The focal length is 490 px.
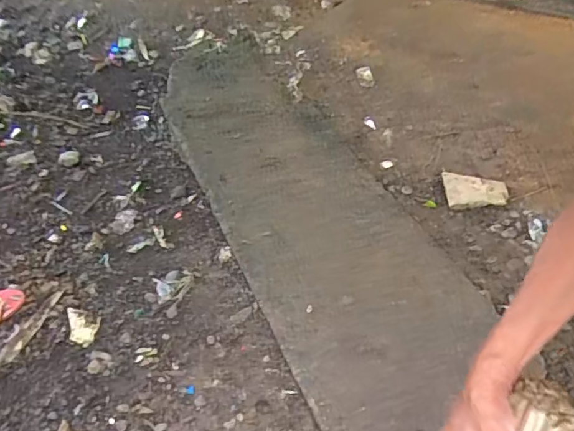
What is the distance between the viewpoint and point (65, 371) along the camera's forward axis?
119.3 cm

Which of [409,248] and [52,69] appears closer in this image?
[409,248]

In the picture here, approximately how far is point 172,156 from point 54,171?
403 mm

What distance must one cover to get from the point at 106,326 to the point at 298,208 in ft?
2.059

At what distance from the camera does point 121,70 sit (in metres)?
2.068

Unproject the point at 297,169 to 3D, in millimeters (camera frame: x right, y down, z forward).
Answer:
(36, -151, 1614)

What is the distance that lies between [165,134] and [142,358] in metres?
0.860

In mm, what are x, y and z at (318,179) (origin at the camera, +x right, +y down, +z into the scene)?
(100, -114, 1573)

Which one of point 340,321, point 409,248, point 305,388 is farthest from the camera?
point 409,248

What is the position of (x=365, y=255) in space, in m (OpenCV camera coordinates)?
(0.219, 0.110, 1.378)

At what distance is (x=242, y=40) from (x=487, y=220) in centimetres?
125.8

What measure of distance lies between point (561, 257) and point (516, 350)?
8.7cm

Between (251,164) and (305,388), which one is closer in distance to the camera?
(305,388)

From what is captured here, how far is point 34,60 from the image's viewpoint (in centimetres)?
217.4

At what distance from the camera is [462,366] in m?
1.131

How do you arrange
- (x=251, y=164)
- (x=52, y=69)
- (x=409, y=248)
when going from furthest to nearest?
(x=52, y=69), (x=251, y=164), (x=409, y=248)

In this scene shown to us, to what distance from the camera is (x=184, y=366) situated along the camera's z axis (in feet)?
3.936

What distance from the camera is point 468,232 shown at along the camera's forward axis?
144.3cm

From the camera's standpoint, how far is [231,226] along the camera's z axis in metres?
1.447

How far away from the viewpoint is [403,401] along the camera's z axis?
108.4 cm

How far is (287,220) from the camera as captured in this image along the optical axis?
146.0cm

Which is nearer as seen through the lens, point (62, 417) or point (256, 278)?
point (62, 417)

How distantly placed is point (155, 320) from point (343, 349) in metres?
0.488
